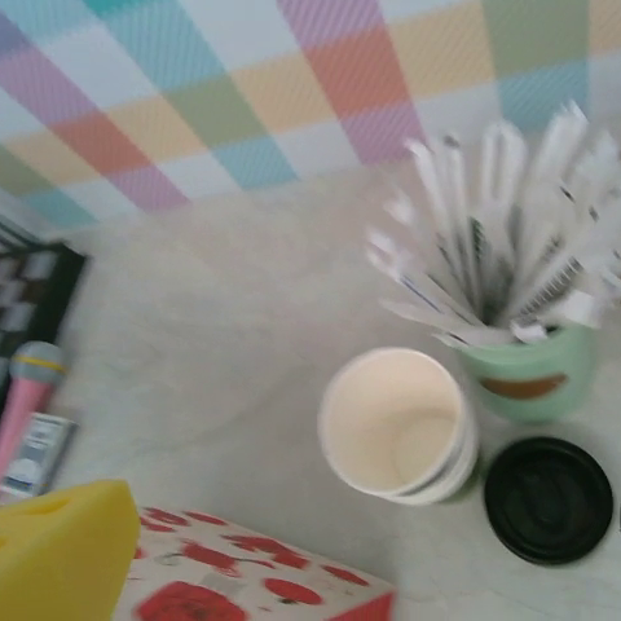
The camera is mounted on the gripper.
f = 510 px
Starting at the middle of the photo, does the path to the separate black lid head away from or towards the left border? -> away from
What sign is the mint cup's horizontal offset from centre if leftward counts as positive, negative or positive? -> negative
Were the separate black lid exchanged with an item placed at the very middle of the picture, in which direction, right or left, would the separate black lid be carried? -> left
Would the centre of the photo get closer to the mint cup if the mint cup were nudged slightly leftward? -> yes
